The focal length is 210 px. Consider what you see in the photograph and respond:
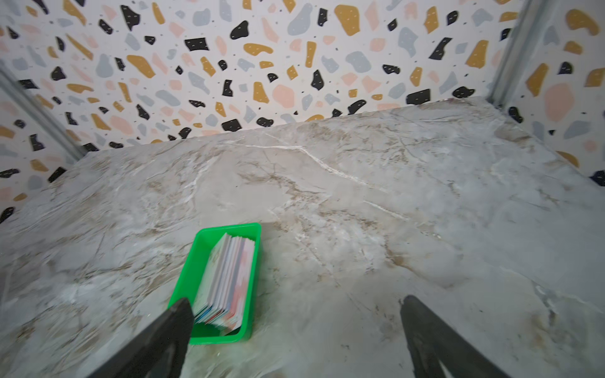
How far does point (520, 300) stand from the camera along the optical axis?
8.42 inches

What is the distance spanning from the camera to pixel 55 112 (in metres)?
0.62

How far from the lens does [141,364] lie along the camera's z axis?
65mm

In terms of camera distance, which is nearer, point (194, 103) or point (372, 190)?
point (372, 190)

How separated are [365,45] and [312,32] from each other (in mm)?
121

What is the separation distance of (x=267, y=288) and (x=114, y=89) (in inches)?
25.71

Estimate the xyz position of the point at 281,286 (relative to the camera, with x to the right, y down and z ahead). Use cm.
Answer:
(-2.1, 11.6, 26.9)

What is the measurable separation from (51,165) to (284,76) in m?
0.74

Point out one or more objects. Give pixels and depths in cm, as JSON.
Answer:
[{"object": "green tray", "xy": [196, 258], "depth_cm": 28.3}]

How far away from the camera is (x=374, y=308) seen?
233mm

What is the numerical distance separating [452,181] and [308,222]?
23.4cm

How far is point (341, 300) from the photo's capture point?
0.24 m

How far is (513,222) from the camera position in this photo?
270 millimetres

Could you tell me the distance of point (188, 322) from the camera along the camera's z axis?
0.301 ft

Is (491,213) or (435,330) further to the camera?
(491,213)

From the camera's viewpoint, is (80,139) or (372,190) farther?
(80,139)

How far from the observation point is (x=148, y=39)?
0.49m

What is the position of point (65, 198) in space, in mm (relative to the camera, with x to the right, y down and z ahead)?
(-564, 24, 513)
